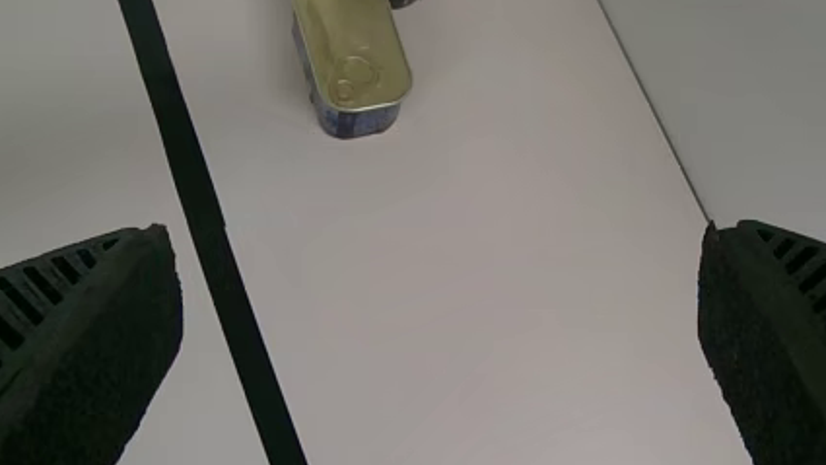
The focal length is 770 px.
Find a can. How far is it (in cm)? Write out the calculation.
Pixel: (348, 45)
Edges: (302, 61), (398, 34)
Apparent span = √((398 - 302)² + (61 - 34)²) = 100 px
Actual span ≈ 5.9 cm
Depth = focal length × actual span / apparent span = 770 × 5.9 / 100 = 45.4 cm
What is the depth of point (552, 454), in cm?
44.1
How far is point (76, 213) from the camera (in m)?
0.42
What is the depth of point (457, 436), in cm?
43.1
